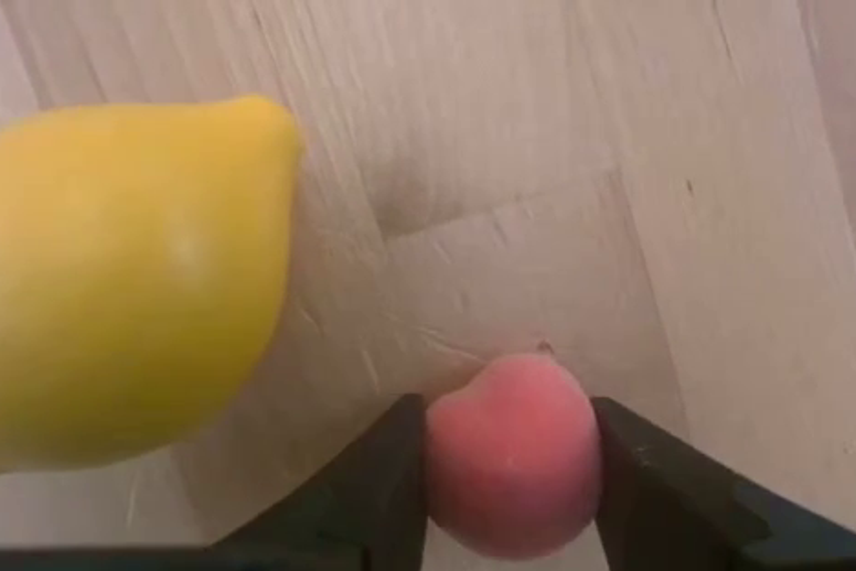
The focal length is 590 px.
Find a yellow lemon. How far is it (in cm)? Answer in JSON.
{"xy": [85, 282], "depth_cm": 6.6}
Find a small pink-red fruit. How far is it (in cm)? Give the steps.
Pixel: (513, 454)
Edge pixels: (513, 355), (513, 559)
Size in pixels = 559 - 355 = 204 px
True size ≈ 3.4 cm
Distance = focal length × true size / size in pixels = 590 × 3.4 / 204 = 9.8 cm
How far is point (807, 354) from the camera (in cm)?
12.7
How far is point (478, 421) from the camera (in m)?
0.096
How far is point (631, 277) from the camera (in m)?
0.120
